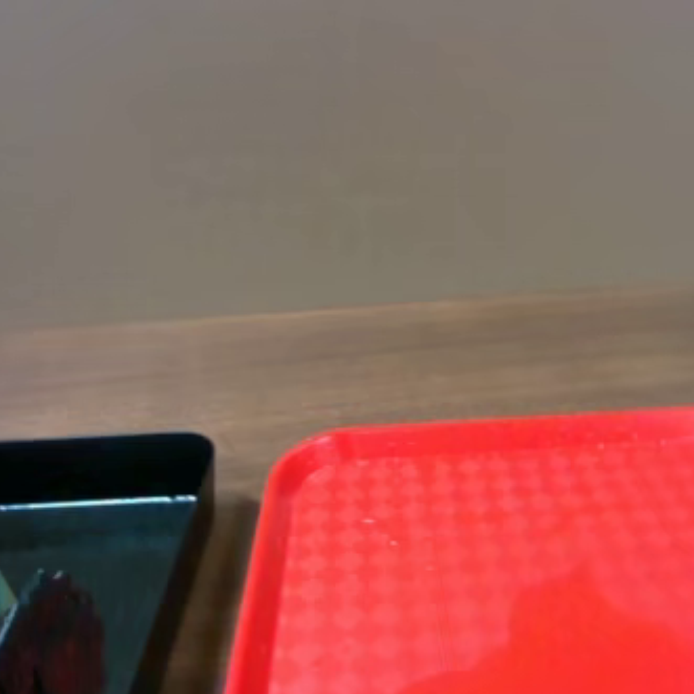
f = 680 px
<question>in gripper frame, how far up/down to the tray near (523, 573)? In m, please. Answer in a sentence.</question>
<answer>The up/down offset of the tray near (523, 573) from the tool axis, in the gripper's frame, is 0.154 m down.</answer>
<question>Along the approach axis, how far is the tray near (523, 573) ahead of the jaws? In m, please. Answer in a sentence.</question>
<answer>The forward offset of the tray near (523, 573) from the gripper's fingertips along the gripper's axis is 0.181 m.</answer>
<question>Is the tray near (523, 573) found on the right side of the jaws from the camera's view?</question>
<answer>Yep</answer>
